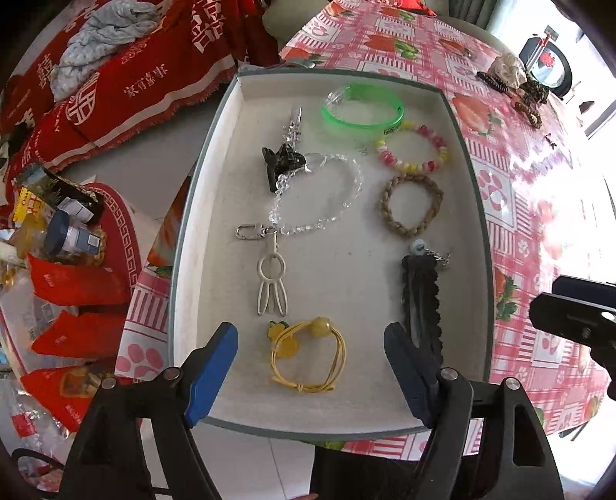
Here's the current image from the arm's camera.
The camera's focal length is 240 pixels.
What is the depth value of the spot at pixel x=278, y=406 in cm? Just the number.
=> 14.1
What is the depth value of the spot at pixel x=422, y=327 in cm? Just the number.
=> 14.8
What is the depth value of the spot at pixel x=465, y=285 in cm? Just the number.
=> 15.3
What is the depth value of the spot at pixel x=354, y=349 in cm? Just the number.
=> 15.0
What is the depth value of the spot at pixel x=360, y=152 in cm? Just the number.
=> 17.9
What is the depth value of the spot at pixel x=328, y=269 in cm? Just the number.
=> 16.1
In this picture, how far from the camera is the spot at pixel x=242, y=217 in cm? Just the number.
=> 17.1
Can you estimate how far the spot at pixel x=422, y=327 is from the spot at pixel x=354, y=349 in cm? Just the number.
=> 5.0
